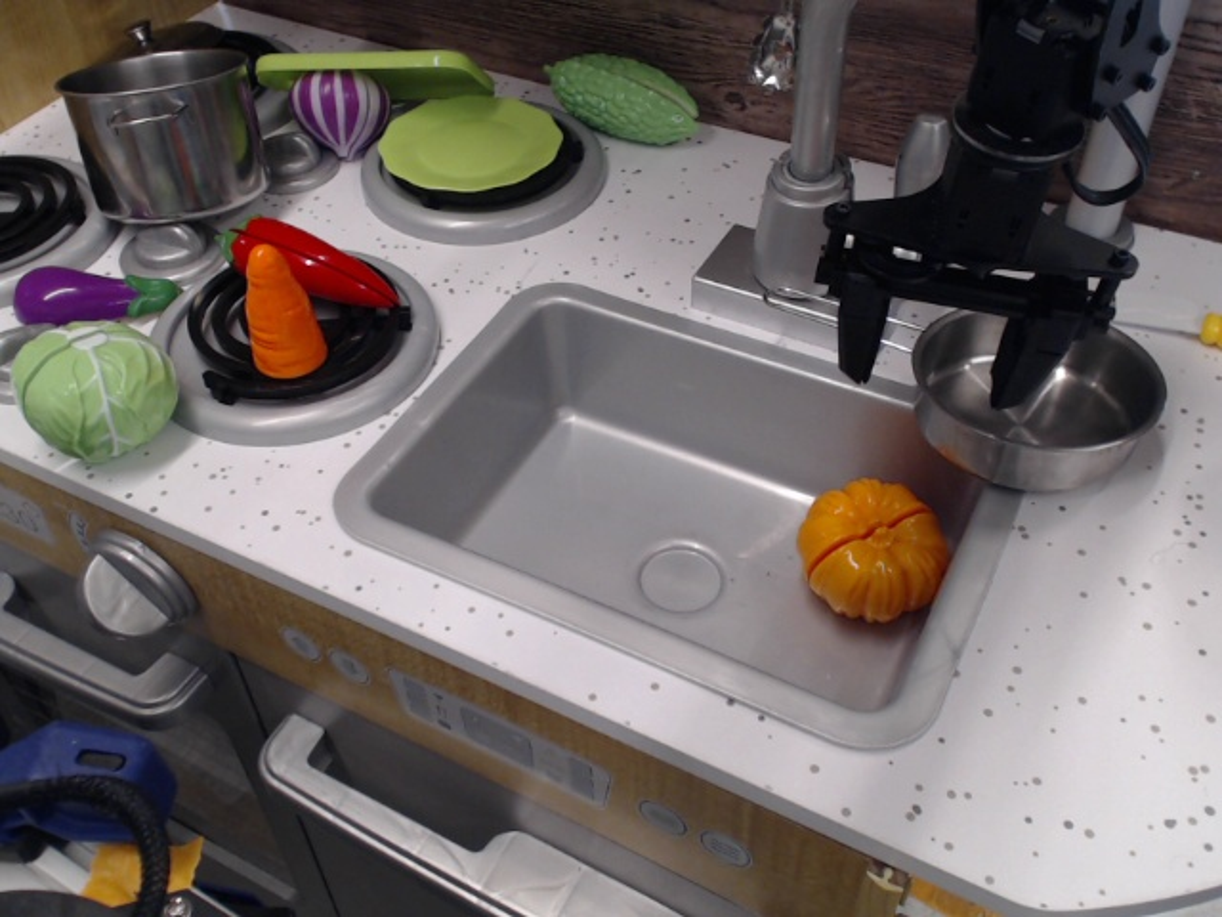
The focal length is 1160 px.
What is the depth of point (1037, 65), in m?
0.333
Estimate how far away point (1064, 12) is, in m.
0.335
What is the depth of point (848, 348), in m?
0.424
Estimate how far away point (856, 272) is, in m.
0.401
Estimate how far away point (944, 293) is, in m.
0.407
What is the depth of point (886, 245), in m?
0.416
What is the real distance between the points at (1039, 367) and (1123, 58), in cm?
11.4
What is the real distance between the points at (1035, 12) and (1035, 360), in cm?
12.2
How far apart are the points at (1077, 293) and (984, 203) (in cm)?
5.2
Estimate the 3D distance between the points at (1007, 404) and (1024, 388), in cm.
1.0
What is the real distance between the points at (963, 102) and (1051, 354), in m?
0.095
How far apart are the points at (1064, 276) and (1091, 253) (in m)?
0.012
